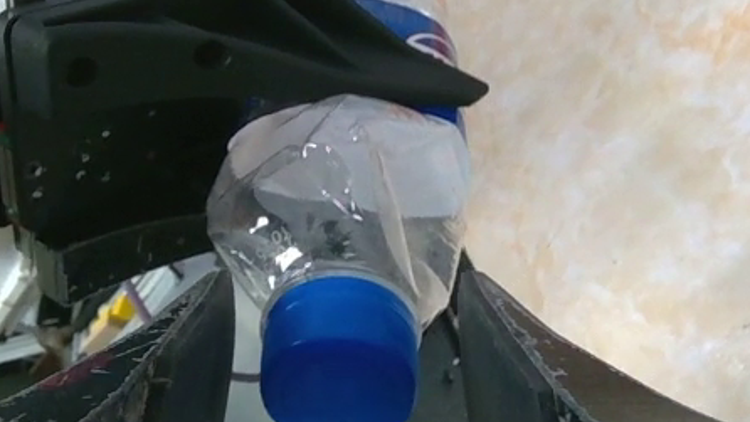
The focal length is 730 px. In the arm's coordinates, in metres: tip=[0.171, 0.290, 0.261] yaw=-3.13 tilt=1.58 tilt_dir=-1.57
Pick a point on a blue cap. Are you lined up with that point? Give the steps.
Blue cap: at (340, 357)
Going straight down, the gripper lands at: (347, 283)
Offset right in the picture ≈ 0.005 m
Offset up in the picture ≈ -0.020 m
Picture right, in the arm's axes = (cos(yaw), sin(yaw)) = (cos(-3.13), sin(-3.13)) = (-1.000, -0.012)
Picture up, in the arm's axes = (-sin(yaw), cos(yaw)) = (0.012, -1.000)
Move = offset right × picture right + offset up × picture up = 0.005 × (-1.000, -0.012) + (-0.020) × (0.012, -1.000) = (-0.005, 0.020) m
New position = tip + move = (0.171, 0.290) + (-0.005, 0.020) = (0.166, 0.310) m
Distance to move = √((-0.005)² + 0.020²) = 0.021 m
Lined up (within 0.02 m)? 0.021 ≥ 0.02, so no
